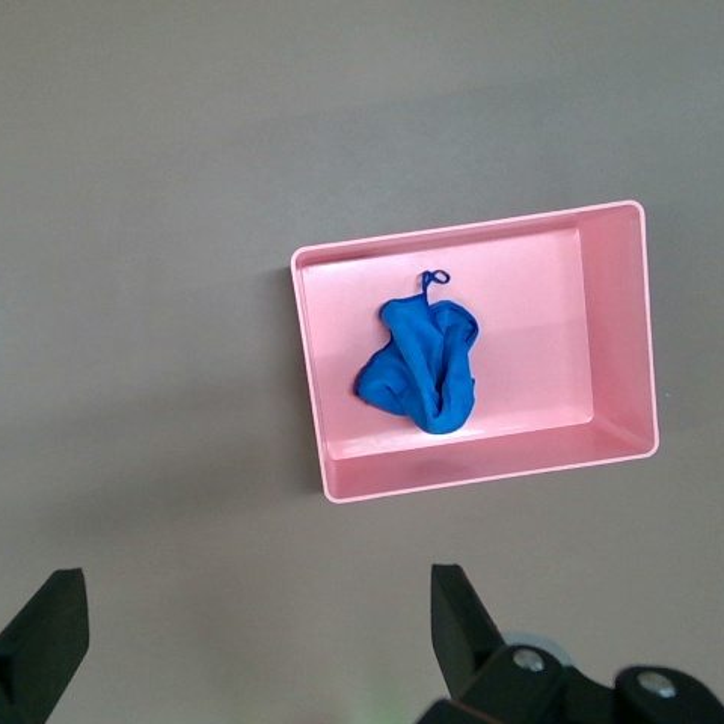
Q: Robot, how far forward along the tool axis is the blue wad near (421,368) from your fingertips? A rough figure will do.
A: 0.41 meters.
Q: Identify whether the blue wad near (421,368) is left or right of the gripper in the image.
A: Right.
